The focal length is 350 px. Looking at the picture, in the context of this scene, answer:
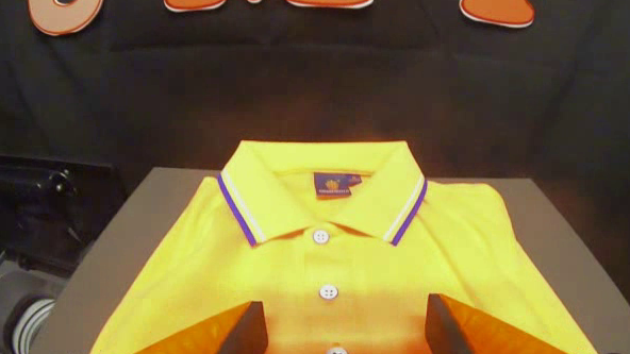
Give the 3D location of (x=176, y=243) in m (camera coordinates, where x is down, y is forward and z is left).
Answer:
(0.058, 0.244, 0.105)

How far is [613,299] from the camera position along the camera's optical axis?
0.18 m

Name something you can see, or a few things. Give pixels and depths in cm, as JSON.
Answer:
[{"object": "folded yellow polo shirt", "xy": [328, 271], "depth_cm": 20.9}]

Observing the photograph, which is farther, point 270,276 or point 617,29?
point 617,29

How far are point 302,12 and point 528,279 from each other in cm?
58.2

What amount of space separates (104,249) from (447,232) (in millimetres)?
275

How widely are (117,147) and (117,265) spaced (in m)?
0.63

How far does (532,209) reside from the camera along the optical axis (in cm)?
27.7

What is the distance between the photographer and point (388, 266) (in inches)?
8.31

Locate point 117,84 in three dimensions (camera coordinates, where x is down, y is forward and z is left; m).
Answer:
(-0.228, 0.660, 0.442)

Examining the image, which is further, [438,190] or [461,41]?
[461,41]

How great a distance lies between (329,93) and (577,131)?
0.60 m

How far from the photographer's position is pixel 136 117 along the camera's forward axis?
0.70 metres

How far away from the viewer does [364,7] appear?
0.55 meters

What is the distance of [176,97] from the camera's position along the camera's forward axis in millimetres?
670

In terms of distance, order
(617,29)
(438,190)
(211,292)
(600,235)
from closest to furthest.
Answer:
(211,292), (438,190), (617,29), (600,235)

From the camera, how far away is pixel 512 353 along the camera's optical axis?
0.301 feet

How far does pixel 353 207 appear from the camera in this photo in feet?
0.84
